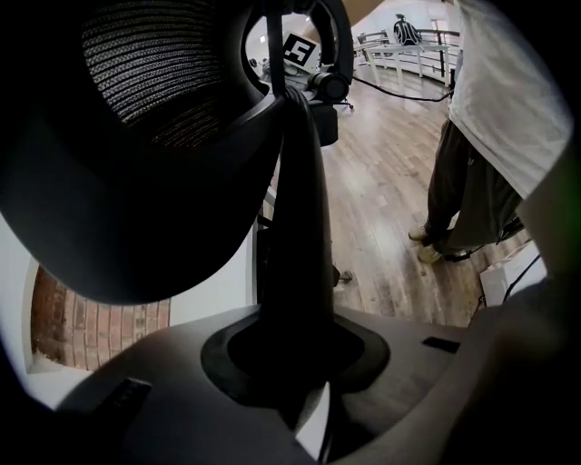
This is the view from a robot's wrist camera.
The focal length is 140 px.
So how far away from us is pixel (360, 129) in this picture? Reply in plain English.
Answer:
Measured from the camera, pixel (360, 129) is 1443 millimetres away.
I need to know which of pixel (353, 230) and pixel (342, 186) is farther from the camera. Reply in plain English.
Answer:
Comparing pixel (353, 230) with pixel (342, 186), the object at greater depth is pixel (342, 186).
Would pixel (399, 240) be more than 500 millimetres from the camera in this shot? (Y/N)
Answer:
Y
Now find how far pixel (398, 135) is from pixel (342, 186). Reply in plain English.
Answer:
In the real scene, pixel (342, 186) and pixel (398, 135) are separated by 978 millimetres, point to point.
